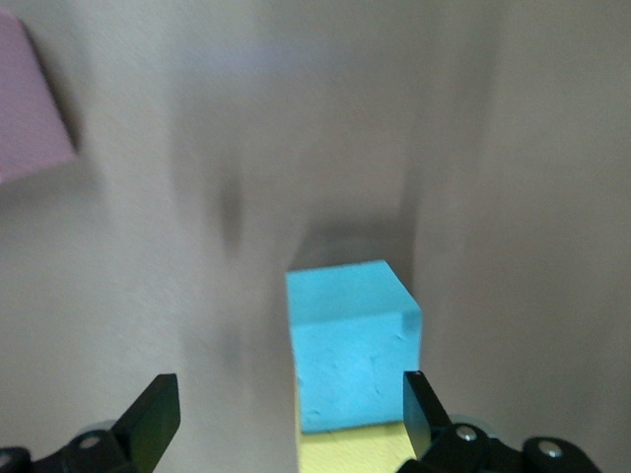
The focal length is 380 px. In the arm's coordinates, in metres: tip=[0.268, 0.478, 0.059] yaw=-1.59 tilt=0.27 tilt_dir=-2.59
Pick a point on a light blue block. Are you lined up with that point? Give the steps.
Light blue block: pixel (353, 314)
Where the gripper would land: (292, 376)
Gap right in the image ≈ 0.028 m
Gap up in the image ≈ 0.025 m
Image right, in the arm's axes = (cos(yaw), sin(yaw)) = (cos(-1.59), sin(-1.59)) = (-0.019, -1.000)
Image up, in the arm's axes = (-sin(yaw), cos(yaw)) = (1.000, -0.019)
Move = gap right · image right + gap up · image up = 0.028 · (-0.019, -1.000) + 0.025 · (1.000, -0.019) = (0.024, -0.028) m
New position = tip + move = (0.268, 0.478) + (0.024, -0.028) = (0.292, 0.450) m
Distance to move = √(0.024² + (-0.028)²) = 0.037 m
Lined up (within 0.02 m)? 0.037 ≥ 0.02, so no
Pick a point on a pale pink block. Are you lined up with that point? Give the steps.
Pale pink block: pixel (35, 143)
Where the gripper would land: (292, 376)
Gap right in the image ≈ -0.102 m
Gap up in the image ≈ 0.096 m
Image right, in the arm's axes = (cos(yaw), sin(yaw)) = (cos(-1.59), sin(-1.59)) = (-0.019, -1.000)
Image up, in the arm's axes = (-sin(yaw), cos(yaw)) = (1.000, -0.019)
Move = gap right · image right + gap up · image up = -0.102 · (-0.019, -1.000) + 0.096 · (1.000, -0.019) = (0.098, 0.100) m
New position = tip + move = (0.268, 0.478) + (0.098, 0.100) = (0.366, 0.578) m
Distance to move = √(0.098² + 0.100²) = 0.140 m
Lined up (within 0.02 m)? 0.140 ≥ 0.02, so no
